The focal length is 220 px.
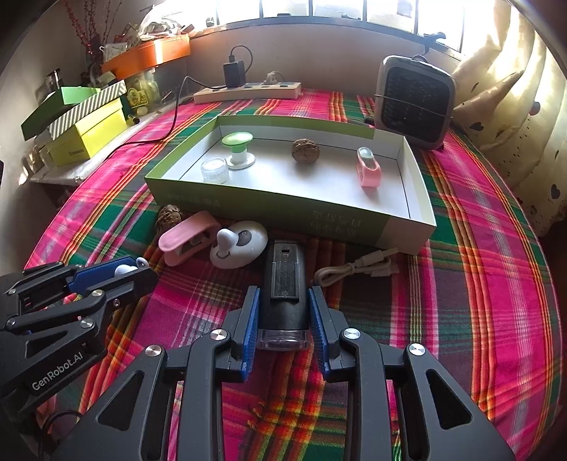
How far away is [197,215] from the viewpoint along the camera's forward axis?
0.154 m

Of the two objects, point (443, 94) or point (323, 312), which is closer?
point (323, 312)

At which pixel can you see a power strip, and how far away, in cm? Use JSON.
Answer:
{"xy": [248, 92], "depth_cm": 40.1}

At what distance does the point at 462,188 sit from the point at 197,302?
321 mm

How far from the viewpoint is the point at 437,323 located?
0.115 m

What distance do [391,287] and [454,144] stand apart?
1.235ft

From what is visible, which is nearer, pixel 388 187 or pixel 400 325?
pixel 400 325

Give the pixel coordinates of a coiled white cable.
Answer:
(358, 270)

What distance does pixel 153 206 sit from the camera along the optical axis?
19.6cm

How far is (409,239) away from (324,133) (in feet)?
0.541

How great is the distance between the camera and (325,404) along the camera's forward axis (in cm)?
9.3

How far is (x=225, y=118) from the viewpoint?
25.1 centimetres

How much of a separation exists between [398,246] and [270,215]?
9.8cm

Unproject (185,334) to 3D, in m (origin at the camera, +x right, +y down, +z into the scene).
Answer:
(-0.061, 0.061, 0.120)

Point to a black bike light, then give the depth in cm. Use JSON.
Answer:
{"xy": [284, 284], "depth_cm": 11.2}

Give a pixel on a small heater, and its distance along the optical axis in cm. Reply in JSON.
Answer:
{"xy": [415, 103], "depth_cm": 21.6}

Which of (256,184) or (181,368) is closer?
(181,368)

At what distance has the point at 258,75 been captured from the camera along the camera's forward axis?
1.634 feet

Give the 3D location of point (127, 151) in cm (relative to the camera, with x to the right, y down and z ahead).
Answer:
(-27.8, -15.7, 29.9)

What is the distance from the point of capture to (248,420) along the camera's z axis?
0.088 m

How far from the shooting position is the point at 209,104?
41.9 cm
